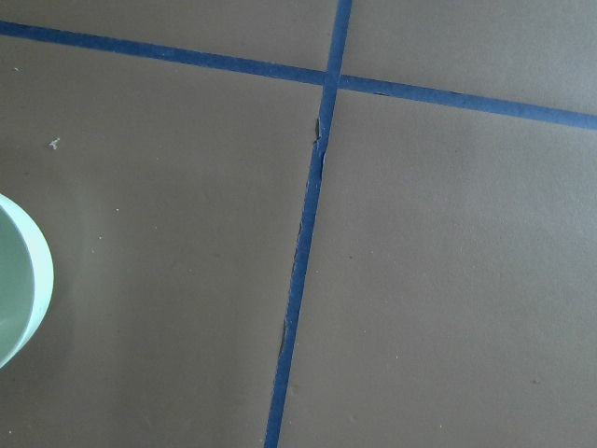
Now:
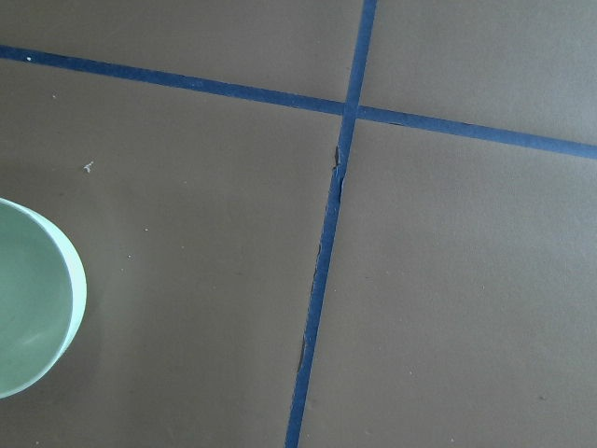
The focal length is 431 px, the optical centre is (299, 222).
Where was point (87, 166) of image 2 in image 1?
[53, 143]
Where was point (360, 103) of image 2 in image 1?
[342, 71]
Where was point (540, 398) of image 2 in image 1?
[533, 381]
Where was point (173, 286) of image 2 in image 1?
[146, 268]
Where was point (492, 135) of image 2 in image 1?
[483, 105]
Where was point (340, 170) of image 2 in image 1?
[322, 144]
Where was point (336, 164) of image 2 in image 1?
[317, 138]
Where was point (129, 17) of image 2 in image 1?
out of view
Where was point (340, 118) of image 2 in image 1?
[321, 88]
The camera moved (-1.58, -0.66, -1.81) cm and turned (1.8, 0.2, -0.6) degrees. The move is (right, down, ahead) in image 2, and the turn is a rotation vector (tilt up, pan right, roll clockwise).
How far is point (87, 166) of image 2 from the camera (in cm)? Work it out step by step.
In image 1: (53, 143)
Lens distortion: small
Corrected for the turn = (53, 143) rotated by (-1.8, -0.2, 0.6) degrees = (53, 154)
Disparity in x = 53 − 87 = -34 px
Pixels from centre = 53 − 299 = -246 px
Depth = (focal length × move right − pixels from centre × move ahead) / disparity = (431 × (-1.58) − (-246) × (-1.81)) / (-34) = (-680.98 − 445.26) / (-34) = -1126.24 / (-34) = 33.1 cm
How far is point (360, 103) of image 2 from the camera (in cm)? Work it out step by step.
In image 1: (342, 71)
Lens distortion: small
Corrected for the turn = (342, 71) rotated by (-1.8, -0.2, 0.6) degrees = (342, 87)
Disparity in x = 342 − 360 = -18 px
Pixels from centre = 342 − 299 = 43 px
Depth = (focal length × move right − pixels from centre × move ahead) / disparity = (431 × (-1.58) − 43 × (-1.81)) / (-18) = (-680.98 − (-77.83)) / (-18) = -603.15 / (-18) = 33.5 cm
